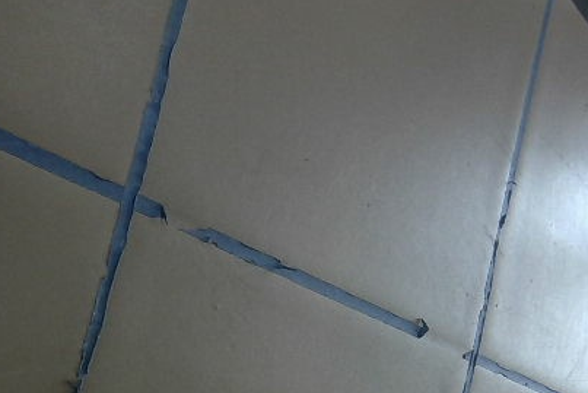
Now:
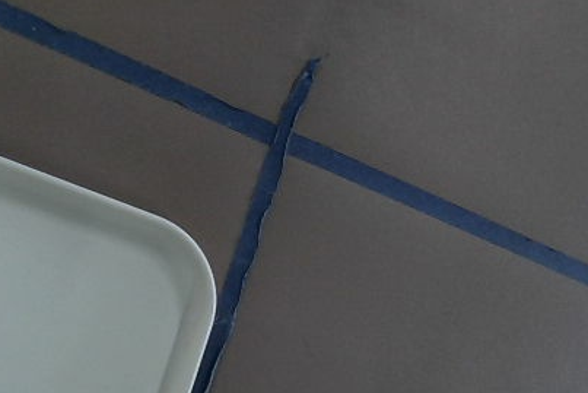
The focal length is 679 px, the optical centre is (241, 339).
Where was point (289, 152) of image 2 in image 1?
out of view
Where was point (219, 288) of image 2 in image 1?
out of view
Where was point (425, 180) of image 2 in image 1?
out of view
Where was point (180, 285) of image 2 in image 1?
out of view
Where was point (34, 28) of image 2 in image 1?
out of view
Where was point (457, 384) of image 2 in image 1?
out of view
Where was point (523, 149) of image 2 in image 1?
out of view
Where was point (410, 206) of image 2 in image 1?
out of view
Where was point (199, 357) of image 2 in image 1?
out of view
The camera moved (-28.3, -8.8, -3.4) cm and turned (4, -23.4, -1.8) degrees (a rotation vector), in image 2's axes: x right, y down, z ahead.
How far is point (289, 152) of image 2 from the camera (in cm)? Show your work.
Same point in image 1: out of view, so can't triangulate
Depth ≈ 29.8 cm
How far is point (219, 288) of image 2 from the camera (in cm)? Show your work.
Same point in image 1: out of view, so can't triangulate
Depth ≈ 29.1 cm
